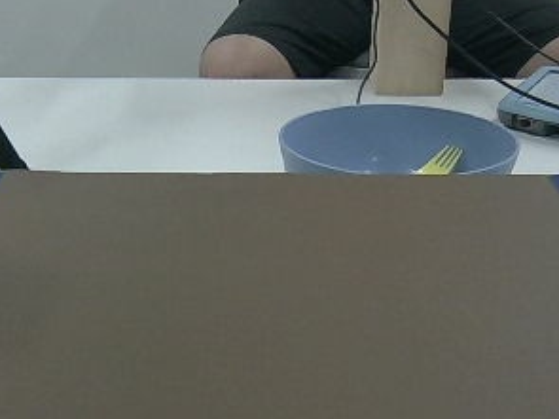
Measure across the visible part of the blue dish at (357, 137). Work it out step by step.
Physical span ≈ 19.7 cm
Edge pixels: (279, 139), (516, 139)
Span in the image = 516 - 279 = 237 px
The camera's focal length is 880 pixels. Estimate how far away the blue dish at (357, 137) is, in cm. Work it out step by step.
Depth = focal length * physical span / span in the image = 880 * 19.7 / 237 = 73.1 cm
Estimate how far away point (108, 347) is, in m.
0.423
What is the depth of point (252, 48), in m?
1.305
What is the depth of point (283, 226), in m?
0.549
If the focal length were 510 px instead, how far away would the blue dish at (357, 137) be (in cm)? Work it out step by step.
Depth = focal length * physical span / span in the image = 510 * 19.7 / 237 = 42.4 cm
